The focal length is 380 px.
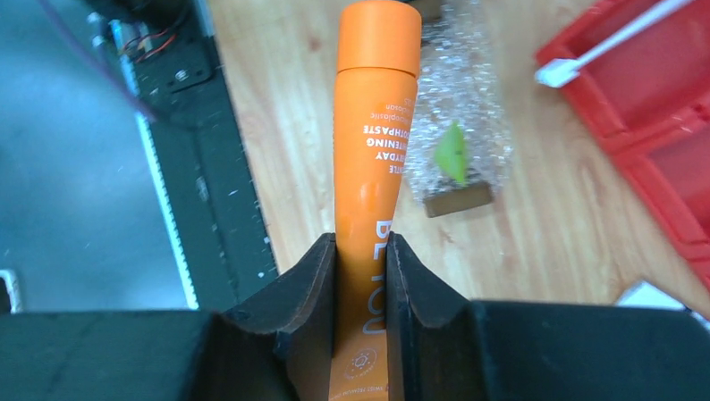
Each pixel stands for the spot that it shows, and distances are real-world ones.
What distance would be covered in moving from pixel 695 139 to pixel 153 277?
630 mm

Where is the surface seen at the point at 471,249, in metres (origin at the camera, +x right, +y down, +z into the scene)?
(0.128, 0.054, 0.421)

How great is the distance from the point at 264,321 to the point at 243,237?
1.381 feet

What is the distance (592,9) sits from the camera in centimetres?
30.9

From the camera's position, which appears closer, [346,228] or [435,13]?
[346,228]

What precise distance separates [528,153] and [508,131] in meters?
0.030

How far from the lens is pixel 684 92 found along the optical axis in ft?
1.154

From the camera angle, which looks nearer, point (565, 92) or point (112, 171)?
point (565, 92)

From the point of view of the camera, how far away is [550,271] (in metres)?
0.406

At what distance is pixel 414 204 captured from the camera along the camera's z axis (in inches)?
16.90

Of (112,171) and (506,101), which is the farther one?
(112,171)

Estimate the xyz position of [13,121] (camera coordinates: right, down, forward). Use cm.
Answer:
(-47.1, -10.9, 52.9)

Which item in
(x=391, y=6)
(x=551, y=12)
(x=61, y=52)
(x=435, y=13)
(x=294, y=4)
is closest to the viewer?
(x=391, y=6)

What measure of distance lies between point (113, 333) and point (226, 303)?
19.07 inches

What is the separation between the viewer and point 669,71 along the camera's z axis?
364 mm

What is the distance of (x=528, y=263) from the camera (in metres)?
0.409

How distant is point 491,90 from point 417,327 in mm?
387

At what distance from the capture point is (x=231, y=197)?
47.0cm

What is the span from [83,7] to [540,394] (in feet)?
2.100

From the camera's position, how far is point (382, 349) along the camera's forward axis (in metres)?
0.127

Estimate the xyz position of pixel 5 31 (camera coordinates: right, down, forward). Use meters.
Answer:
(-0.471, -0.228, 0.517)

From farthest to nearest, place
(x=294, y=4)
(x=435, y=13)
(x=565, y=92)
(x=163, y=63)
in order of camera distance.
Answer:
(x=163, y=63) → (x=294, y=4) → (x=565, y=92) → (x=435, y=13)

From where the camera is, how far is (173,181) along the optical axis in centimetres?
48.2
